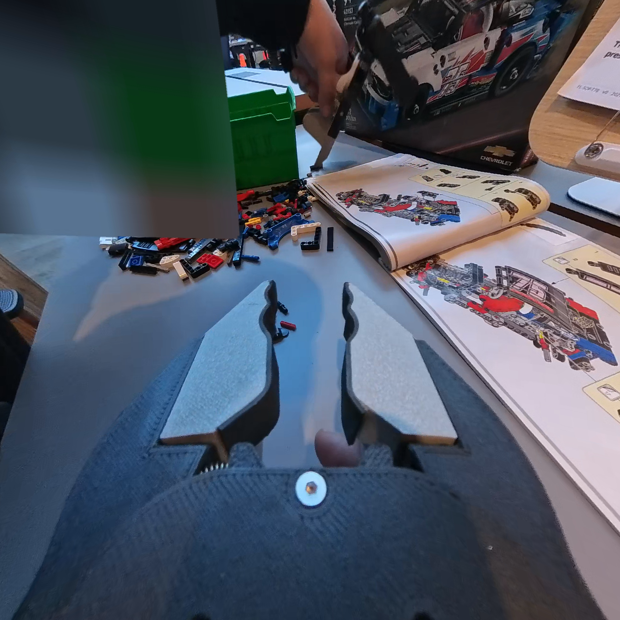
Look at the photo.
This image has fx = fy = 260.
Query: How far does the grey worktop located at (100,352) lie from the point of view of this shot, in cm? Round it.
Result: The camera is 25 centimetres from the grey worktop located at (100,352).
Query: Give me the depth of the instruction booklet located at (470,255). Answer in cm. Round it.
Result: I'd say 27 centimetres.
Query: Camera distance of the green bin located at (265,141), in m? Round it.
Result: Maybe 0.40 metres.
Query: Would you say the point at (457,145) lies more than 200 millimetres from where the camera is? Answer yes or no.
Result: Yes.
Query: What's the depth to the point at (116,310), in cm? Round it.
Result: I'd say 29 centimetres.
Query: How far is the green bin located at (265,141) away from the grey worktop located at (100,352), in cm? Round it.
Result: Best guess: 36 centimetres.
